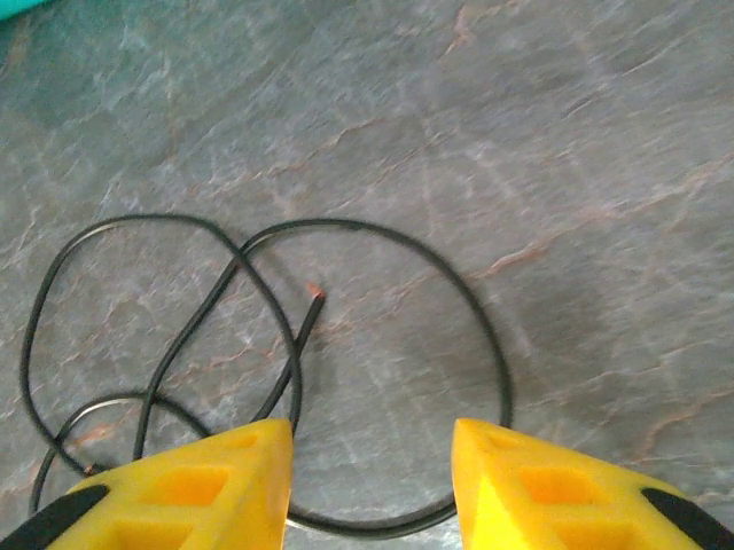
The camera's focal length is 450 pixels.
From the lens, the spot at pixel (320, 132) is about 14.3 cm away.
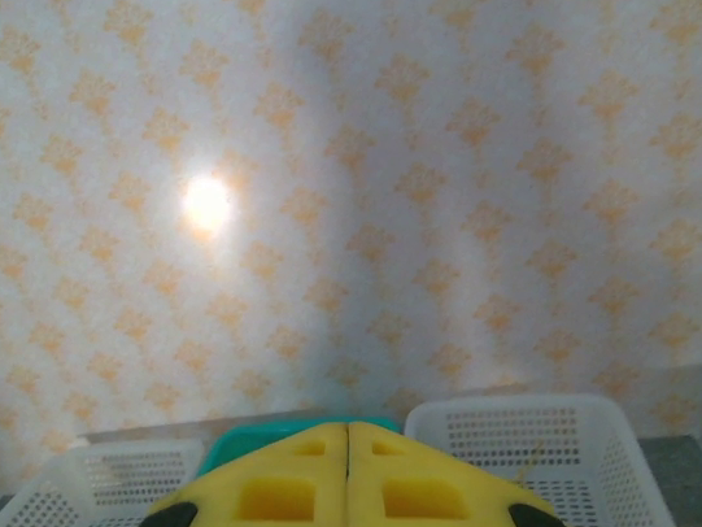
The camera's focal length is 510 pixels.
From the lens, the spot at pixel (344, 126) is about 58.3 cm away.
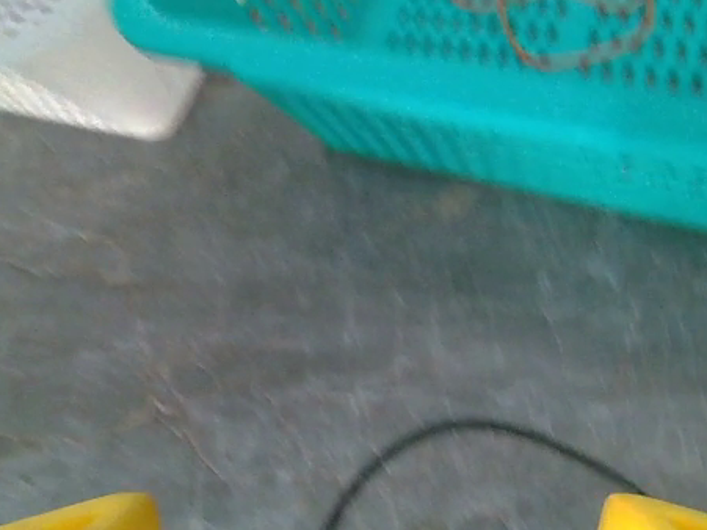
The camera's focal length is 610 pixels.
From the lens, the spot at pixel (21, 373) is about 28.0 cm away.
